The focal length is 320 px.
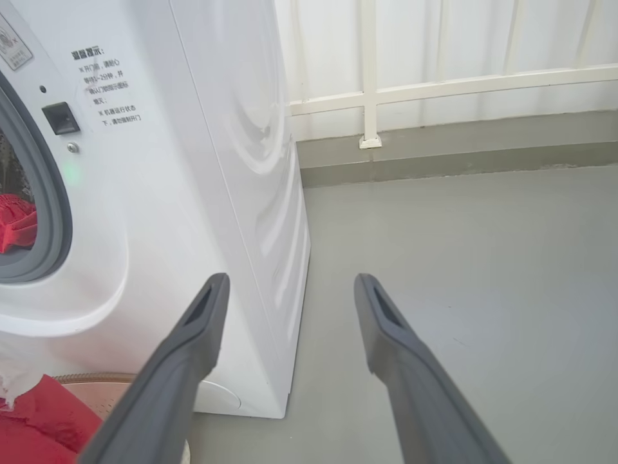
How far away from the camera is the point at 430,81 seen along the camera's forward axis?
0.928m

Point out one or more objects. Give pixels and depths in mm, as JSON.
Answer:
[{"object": "white railing", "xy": [449, 83], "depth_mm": 892}]

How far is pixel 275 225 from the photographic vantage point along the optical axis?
1.414 ft

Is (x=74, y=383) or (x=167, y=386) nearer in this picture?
(x=167, y=386)

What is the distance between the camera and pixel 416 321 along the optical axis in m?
0.572

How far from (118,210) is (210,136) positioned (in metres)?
0.097

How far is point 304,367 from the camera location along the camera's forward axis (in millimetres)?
522

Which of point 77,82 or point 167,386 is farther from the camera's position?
point 77,82

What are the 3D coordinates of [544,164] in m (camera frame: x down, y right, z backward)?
(-0.186, 0.647, -0.911)

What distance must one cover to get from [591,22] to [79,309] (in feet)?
4.147

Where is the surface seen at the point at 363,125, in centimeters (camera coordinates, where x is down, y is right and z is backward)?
(-33.5, 17.1, -101.8)

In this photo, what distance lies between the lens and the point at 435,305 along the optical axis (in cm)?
59.5

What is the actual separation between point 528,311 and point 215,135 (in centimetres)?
58.5

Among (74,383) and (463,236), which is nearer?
(74,383)

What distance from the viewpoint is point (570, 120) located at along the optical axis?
3.252 feet

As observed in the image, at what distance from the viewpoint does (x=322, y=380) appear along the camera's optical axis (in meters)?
0.500

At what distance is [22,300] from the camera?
14.06 inches

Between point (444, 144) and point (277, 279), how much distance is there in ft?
2.544
